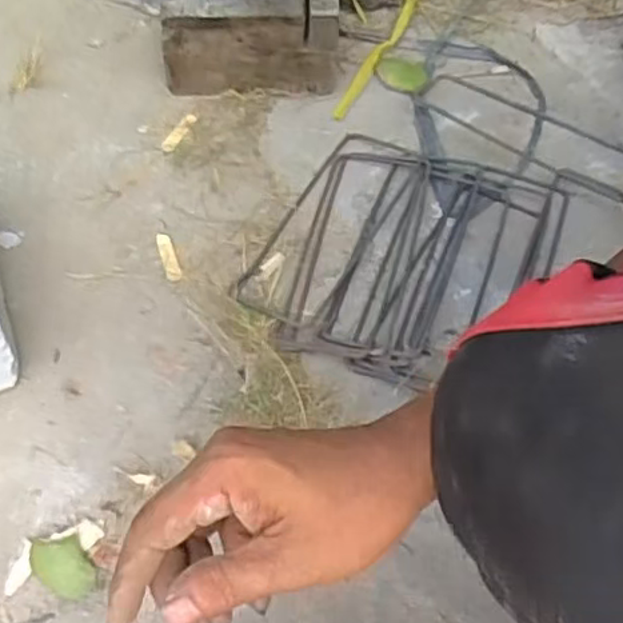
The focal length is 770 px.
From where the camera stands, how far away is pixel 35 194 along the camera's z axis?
78.6 centimetres

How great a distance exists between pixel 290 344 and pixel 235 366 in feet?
0.169

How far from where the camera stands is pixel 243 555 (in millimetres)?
349

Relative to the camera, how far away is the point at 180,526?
35.4 centimetres

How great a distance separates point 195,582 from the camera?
13.66 inches

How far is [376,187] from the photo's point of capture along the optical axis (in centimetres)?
79.6

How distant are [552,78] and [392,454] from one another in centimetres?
67.2

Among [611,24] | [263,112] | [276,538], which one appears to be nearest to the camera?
[276,538]

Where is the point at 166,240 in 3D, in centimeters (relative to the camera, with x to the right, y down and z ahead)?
(-14.5, -7.1, 75.7)

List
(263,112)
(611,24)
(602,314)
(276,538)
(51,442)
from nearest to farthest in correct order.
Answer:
(602,314) < (276,538) < (51,442) < (263,112) < (611,24)

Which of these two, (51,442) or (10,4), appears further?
(10,4)

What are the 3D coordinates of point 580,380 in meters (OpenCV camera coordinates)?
(0.074, 0.018, 0.220)

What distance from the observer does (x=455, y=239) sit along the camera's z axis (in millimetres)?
754

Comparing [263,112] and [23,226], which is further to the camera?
[263,112]

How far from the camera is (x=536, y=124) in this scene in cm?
83.8

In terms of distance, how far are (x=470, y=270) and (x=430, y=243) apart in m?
0.047

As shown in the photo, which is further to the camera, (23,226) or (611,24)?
(611,24)

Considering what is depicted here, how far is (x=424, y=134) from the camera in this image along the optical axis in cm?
81.6

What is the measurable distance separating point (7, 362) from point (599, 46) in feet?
2.446

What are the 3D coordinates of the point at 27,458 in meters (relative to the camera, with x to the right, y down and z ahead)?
(-0.236, 0.120, 0.646)

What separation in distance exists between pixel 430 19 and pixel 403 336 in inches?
17.73

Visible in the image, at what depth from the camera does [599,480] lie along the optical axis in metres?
0.206

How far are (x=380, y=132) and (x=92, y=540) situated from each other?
1.642 ft
